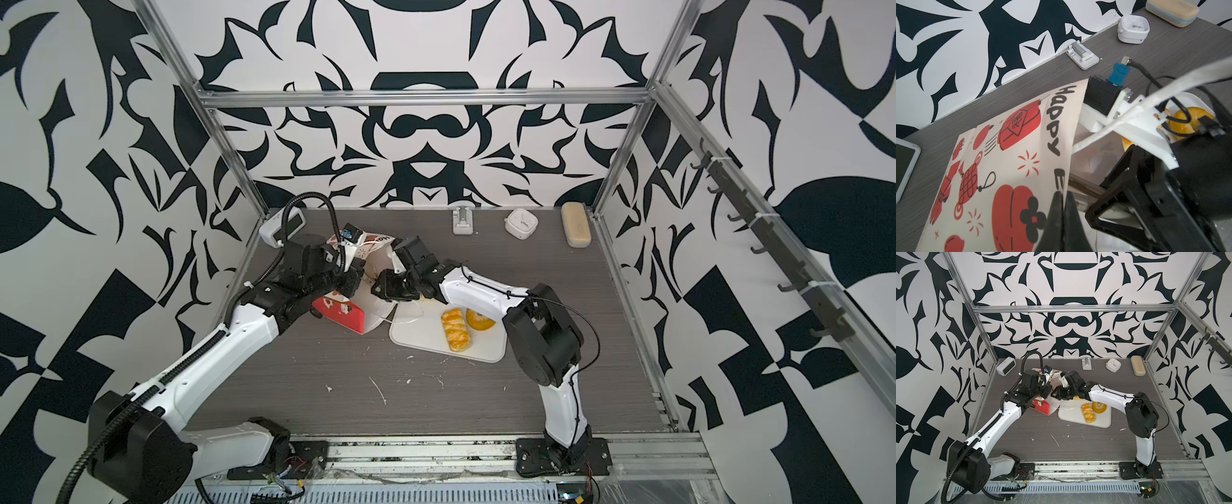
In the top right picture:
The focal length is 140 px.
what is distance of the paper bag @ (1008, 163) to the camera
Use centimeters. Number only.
14.0
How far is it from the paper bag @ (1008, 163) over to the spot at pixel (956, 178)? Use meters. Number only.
0.112
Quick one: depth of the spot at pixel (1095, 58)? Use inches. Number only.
17.3
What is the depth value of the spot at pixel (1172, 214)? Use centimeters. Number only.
9.5
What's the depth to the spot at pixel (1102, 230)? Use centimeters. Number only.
15.4
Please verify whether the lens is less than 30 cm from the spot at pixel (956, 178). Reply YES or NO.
YES
